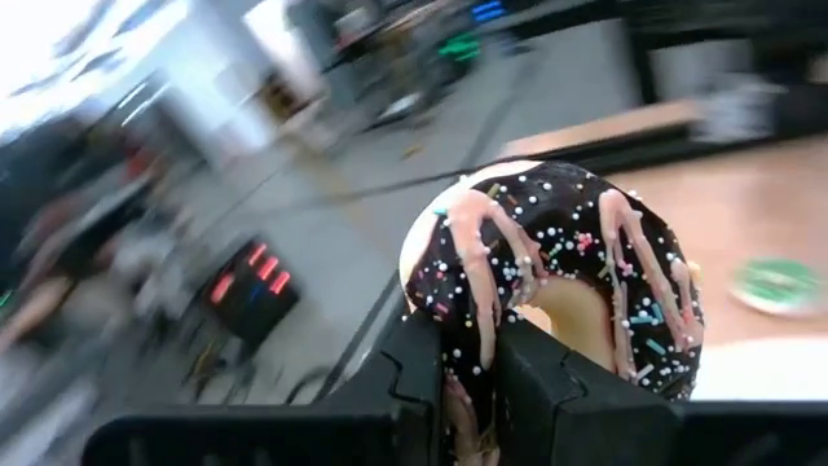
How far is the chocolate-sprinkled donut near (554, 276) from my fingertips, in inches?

1.1

